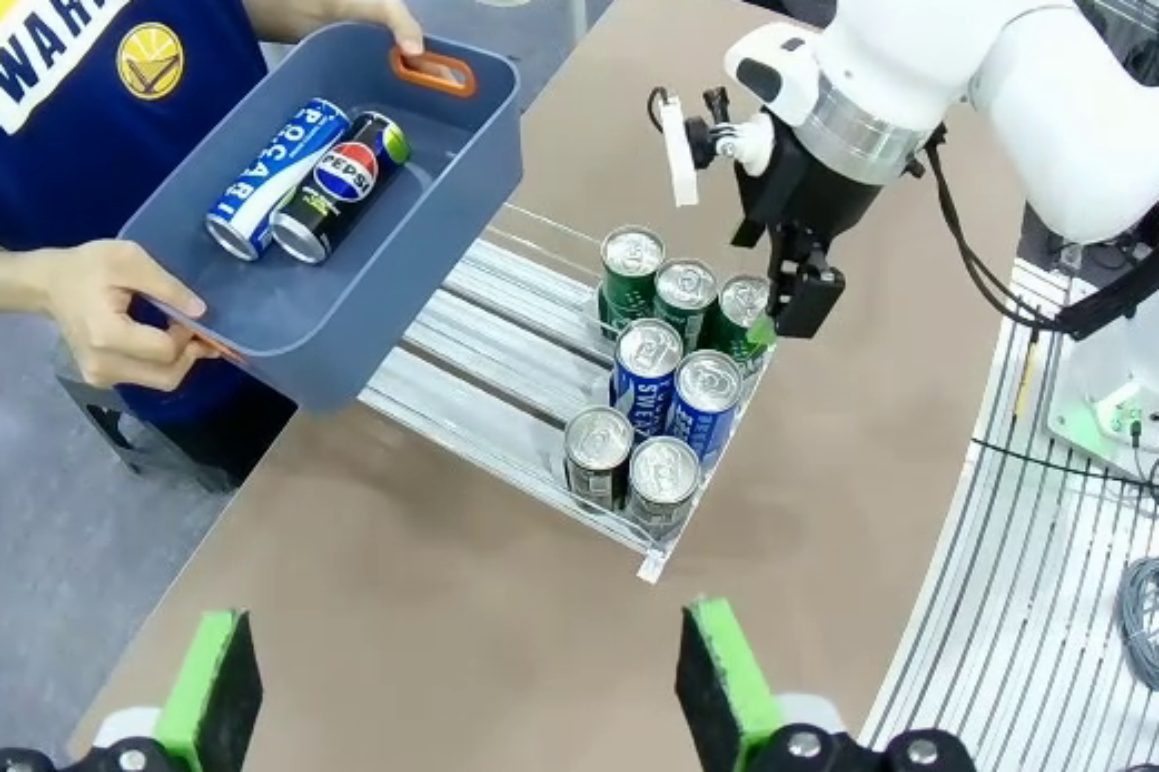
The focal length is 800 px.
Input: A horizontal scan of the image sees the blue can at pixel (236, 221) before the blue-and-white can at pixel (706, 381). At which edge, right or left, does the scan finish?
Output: Right.
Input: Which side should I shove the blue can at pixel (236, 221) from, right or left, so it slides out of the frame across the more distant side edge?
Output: Left.
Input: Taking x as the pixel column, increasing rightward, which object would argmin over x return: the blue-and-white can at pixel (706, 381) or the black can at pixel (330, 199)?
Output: The black can.
